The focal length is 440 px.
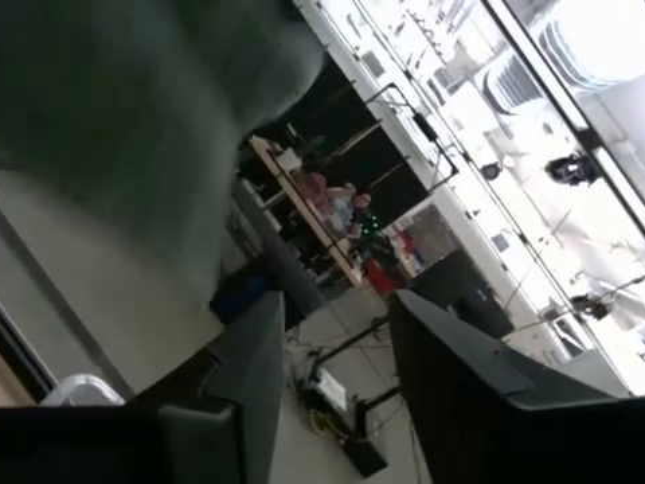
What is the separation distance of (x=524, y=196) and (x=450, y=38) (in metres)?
1.499

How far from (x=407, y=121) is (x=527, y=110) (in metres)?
1.072

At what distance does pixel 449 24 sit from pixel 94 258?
3.274 metres

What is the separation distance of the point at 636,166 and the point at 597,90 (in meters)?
0.587

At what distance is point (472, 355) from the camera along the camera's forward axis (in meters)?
0.073

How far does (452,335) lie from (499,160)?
412.9cm

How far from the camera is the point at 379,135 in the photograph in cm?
417.9

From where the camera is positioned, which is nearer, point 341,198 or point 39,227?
point 39,227

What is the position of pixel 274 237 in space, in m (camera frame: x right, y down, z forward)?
(-0.330, -0.033, 2.995)

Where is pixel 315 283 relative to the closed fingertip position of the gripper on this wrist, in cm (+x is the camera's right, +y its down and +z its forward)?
(-5.9, 26.3, 290.0)

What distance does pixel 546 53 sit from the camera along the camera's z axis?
8.777 ft

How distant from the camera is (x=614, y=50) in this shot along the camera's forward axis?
7.443 ft

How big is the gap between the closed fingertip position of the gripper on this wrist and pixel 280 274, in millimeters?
2692

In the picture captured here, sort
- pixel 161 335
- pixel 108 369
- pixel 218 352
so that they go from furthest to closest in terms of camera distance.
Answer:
1. pixel 161 335
2. pixel 108 369
3. pixel 218 352

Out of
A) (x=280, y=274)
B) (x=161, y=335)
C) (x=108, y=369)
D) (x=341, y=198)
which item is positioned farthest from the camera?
(x=341, y=198)

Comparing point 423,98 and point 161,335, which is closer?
point 161,335

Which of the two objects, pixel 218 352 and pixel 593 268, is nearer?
pixel 218 352

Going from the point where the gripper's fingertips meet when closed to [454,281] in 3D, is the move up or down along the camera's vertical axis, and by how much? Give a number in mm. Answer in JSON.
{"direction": "down", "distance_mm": 269}

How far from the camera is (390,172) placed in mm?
4216

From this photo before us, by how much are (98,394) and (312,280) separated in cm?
263.5

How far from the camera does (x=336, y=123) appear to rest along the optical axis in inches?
170.85

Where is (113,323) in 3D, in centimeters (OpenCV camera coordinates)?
(-96.7, 37.6, 197.6)

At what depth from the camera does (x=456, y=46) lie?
3.770 m

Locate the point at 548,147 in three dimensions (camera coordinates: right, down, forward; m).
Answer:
(1.837, -0.770, 3.595)

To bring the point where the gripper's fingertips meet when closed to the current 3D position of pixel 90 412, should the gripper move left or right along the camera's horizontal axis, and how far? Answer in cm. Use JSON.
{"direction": "left", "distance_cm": 2.5}

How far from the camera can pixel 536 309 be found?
12.486ft

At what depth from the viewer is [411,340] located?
9.1 centimetres
